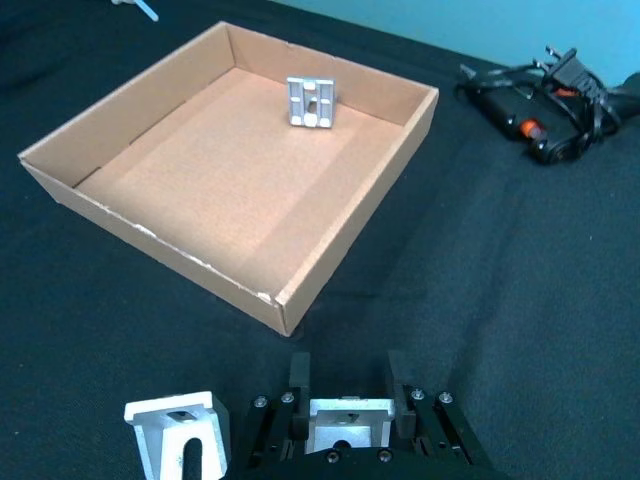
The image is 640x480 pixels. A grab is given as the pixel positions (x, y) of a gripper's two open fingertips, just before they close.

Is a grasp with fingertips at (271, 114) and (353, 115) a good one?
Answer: Yes

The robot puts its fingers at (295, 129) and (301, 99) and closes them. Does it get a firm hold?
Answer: Yes

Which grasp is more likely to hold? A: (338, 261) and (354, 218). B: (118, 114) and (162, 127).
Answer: B

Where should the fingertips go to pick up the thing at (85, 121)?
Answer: [[330, 201], [379, 262]]

